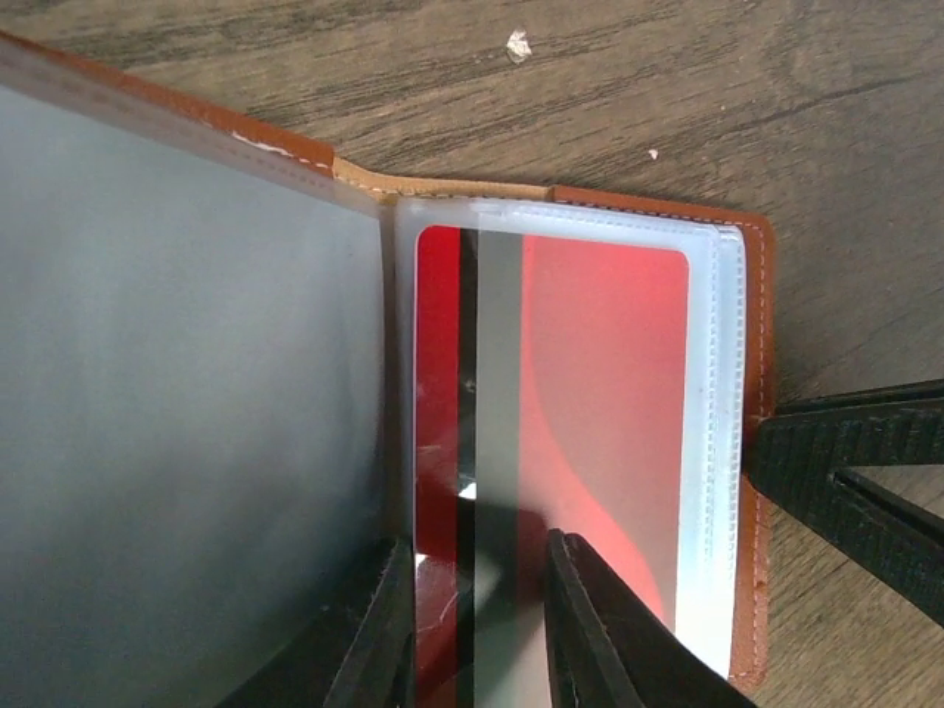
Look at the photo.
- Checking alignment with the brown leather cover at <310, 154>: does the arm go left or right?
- left
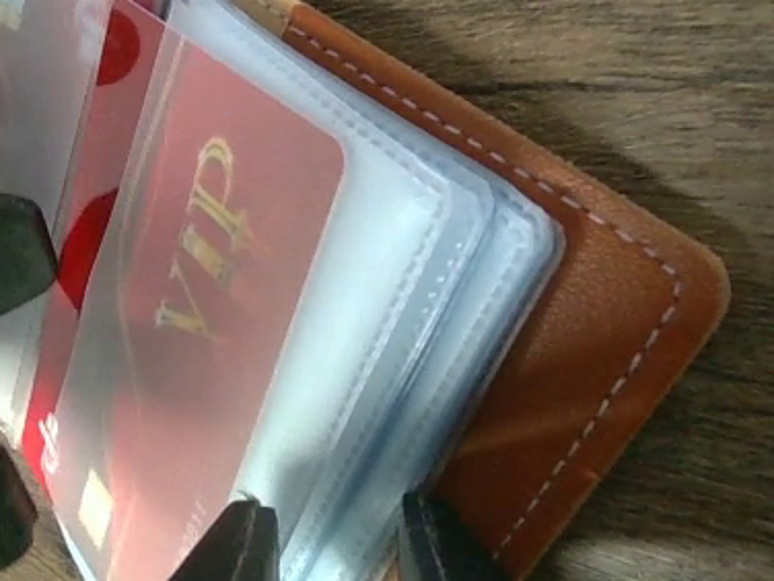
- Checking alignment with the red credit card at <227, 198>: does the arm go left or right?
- left
